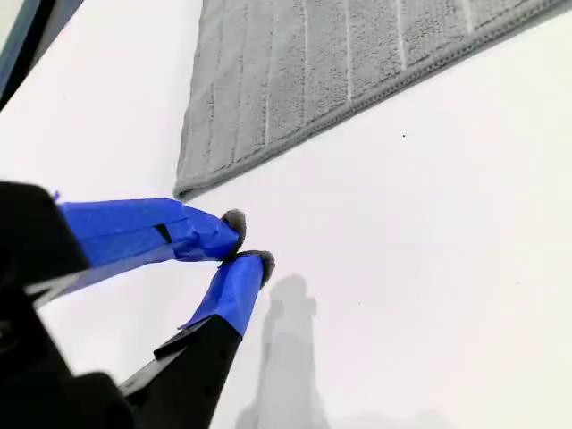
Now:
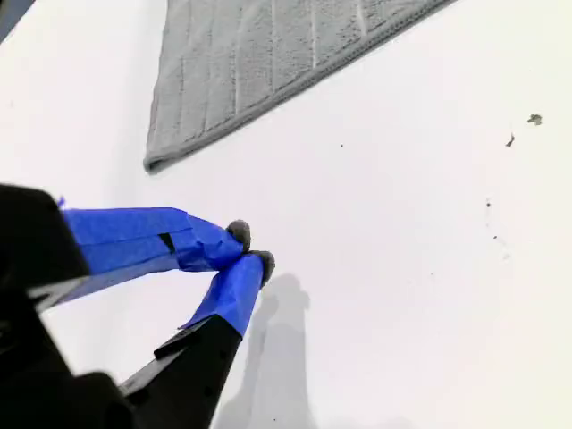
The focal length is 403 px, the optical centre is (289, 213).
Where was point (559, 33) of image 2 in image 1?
out of view
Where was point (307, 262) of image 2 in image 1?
[357, 259]
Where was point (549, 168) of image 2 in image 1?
out of view
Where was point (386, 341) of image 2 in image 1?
[452, 357]
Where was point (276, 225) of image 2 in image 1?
[322, 216]
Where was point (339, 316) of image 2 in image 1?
[394, 323]
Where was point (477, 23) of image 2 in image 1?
out of view
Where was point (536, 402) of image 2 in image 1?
out of view
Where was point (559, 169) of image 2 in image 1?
out of view
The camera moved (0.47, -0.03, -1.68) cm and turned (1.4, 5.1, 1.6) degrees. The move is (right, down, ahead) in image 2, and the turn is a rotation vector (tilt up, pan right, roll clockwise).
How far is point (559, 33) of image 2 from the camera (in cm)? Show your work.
In image 1: out of view, so can't triangulate
Estimated depth ≈ 13.1 cm
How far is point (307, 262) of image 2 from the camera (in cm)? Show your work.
In image 1: (357, 259)
Lens distortion: small
Corrected for the turn = (357, 259) rotated by (-1.4, -5.1, -1.6) degrees = (322, 267)
Disparity in x = 322 - 307 = 15 px
Pixels from centre = 322 - 289 = 33 px
Depth = (focal length × move right - pixels from centre × move ahead) / disparity = (403 × 0.47 - 33 × (-1.68)) / 15 = (189.41 - (-55.44)) / 15 = 244.85 / 15 = 16.3 cm
